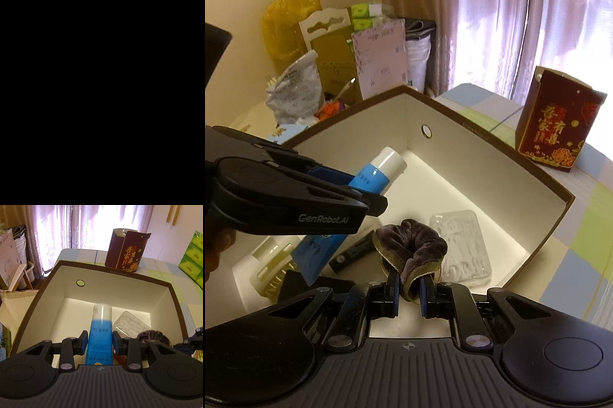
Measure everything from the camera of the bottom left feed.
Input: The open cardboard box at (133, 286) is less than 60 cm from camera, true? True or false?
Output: True.
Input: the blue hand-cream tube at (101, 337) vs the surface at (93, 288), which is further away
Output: The surface at (93, 288).
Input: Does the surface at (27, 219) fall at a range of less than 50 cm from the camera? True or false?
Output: False.
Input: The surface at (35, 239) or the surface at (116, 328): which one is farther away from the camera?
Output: The surface at (35, 239).
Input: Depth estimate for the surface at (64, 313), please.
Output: 28 cm.
